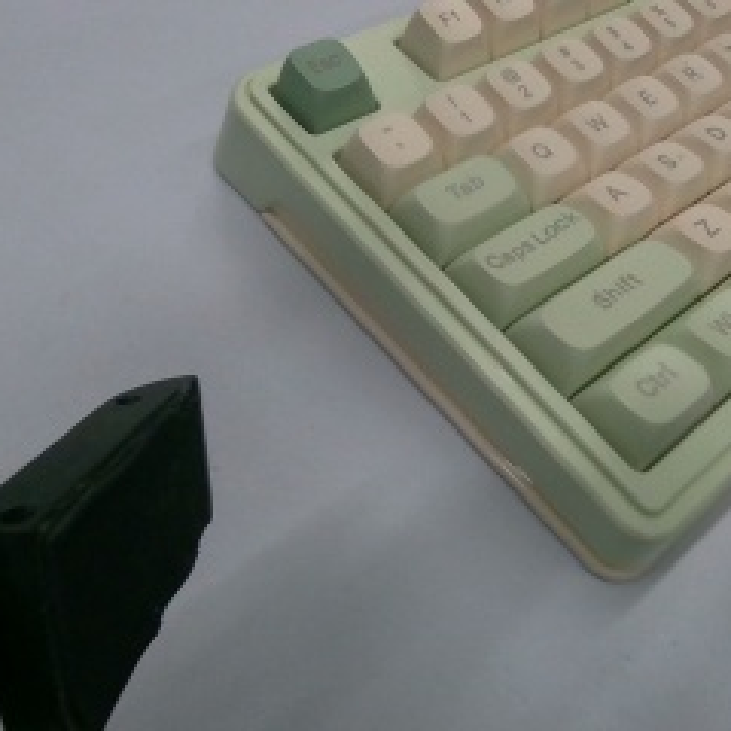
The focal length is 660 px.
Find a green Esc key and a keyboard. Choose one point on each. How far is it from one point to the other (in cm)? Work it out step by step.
Green Esc key: pixel (321, 92), depth ≈ 14.8 cm
Keyboard: pixel (632, 205), depth ≈ 14.4 cm
Offset in the image plane ≈ 7.3 cm
Depth offset = 14.8 - 14.4 = 0.4 cm
Total distance = √(offset in the image plane² + depth offset²) = √(7.3² + 0.4²) = 7.3 cm
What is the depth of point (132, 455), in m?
0.07
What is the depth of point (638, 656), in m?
0.12
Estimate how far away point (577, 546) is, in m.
0.13
